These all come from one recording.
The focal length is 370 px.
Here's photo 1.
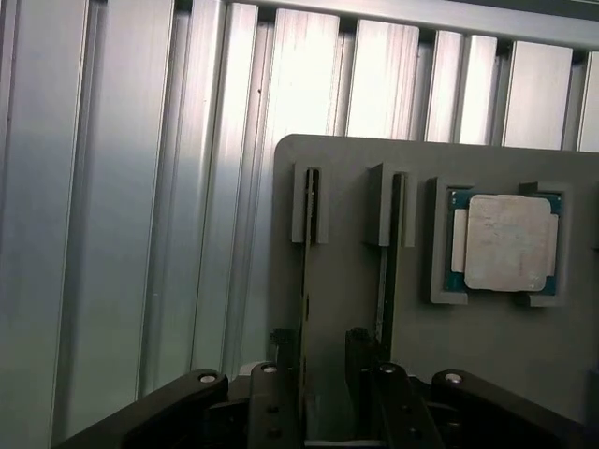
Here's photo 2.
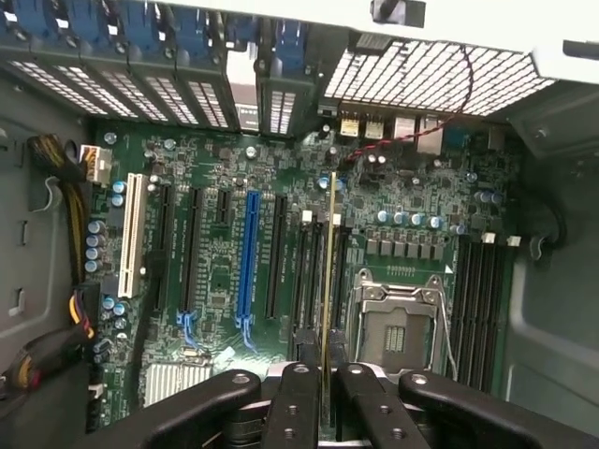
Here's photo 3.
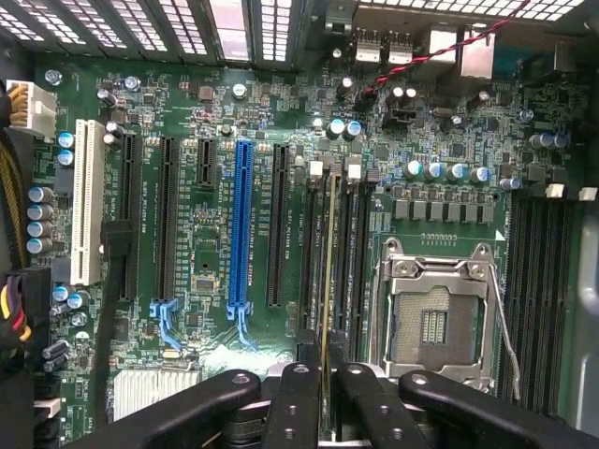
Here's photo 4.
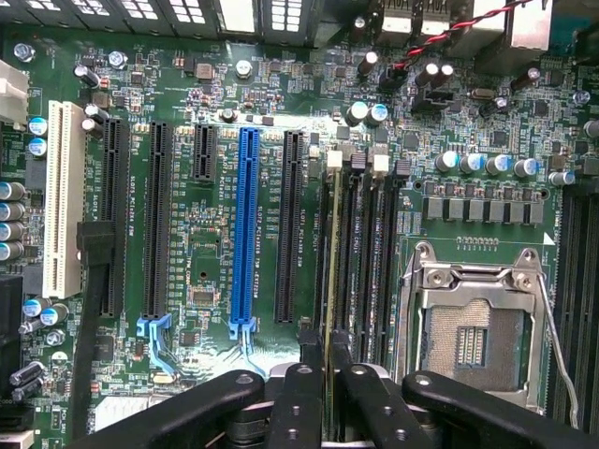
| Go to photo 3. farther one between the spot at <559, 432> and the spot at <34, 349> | the spot at <34, 349> |
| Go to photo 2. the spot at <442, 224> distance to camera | 284 millimetres |
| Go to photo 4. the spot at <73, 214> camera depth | 164 millimetres |
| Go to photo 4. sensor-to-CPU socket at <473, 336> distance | 186 millimetres |
